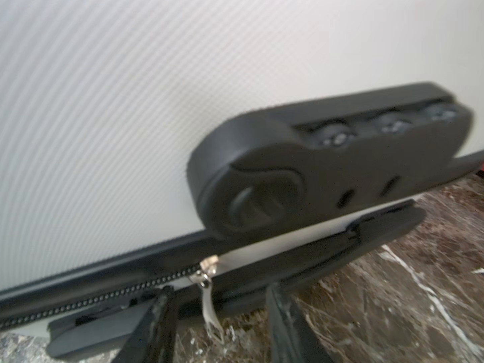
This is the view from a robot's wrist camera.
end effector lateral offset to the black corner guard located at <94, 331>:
5.3 centimetres to the left
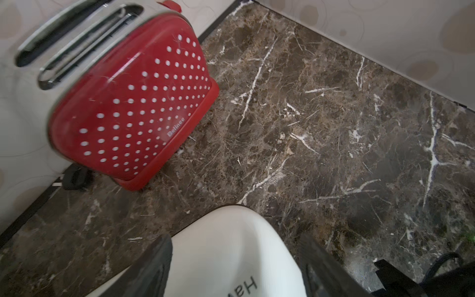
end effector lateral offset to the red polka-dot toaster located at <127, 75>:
13.2 centimetres to the left
